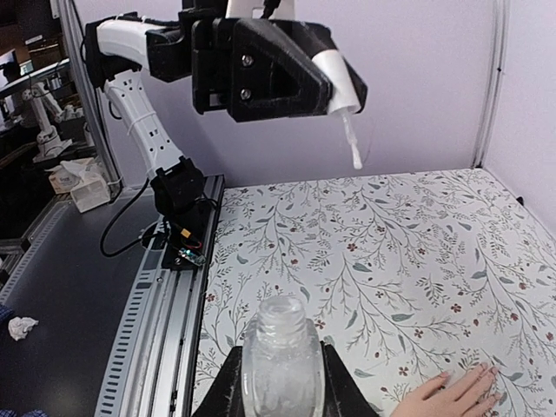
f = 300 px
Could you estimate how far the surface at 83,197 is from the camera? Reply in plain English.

The surface at 83,197 has a depth from the camera of 65.1 centimeters.

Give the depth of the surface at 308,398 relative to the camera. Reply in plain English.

The camera's distance to the surface at 308,398 comes out to 6.1 centimeters.

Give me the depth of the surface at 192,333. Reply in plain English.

The surface at 192,333 is at a depth of 38.5 centimeters.

